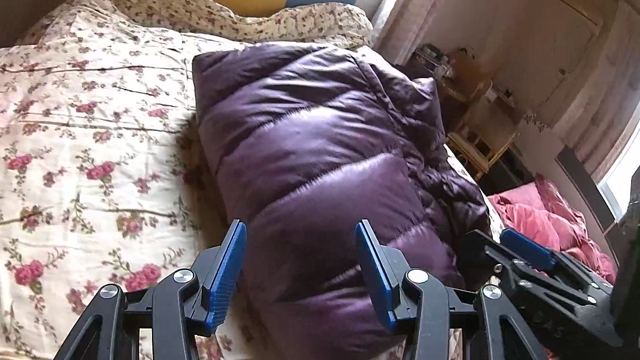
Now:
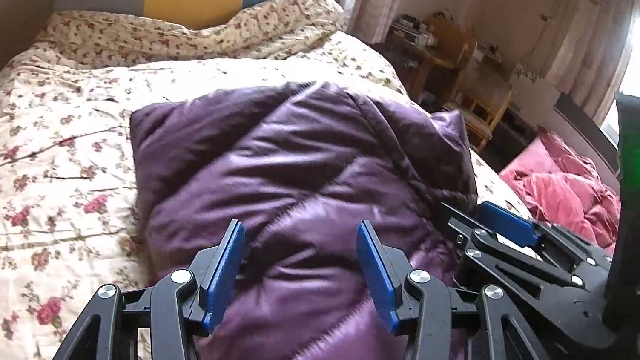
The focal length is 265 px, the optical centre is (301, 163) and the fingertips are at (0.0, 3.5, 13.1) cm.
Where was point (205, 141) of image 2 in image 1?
[250, 71]
